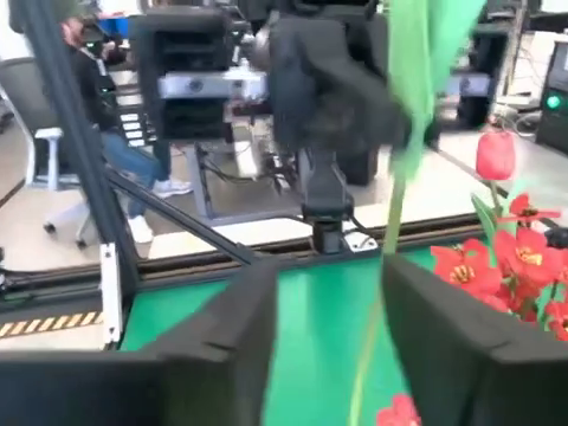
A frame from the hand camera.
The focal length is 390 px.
What's the forward offset of the red tulip at (495, 159) from the fingertips along the tool axis? In cm, please. A rough figure will do.
Approximately 12 cm
Exercise: find the lateral displacement from the fingertips to the red tulip at (495, 159). In cm, please. A rough figure will do.
11 cm right
